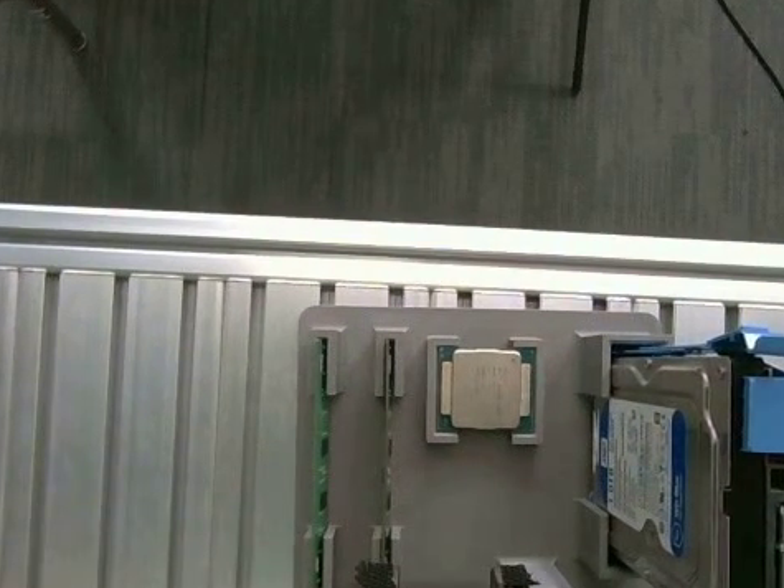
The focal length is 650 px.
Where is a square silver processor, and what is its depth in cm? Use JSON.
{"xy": [486, 375], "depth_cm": 35.7}
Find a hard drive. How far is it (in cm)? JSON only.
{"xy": [695, 502], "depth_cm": 24.5}
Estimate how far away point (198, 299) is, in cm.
37.6
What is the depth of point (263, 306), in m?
0.379
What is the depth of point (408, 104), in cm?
122.4
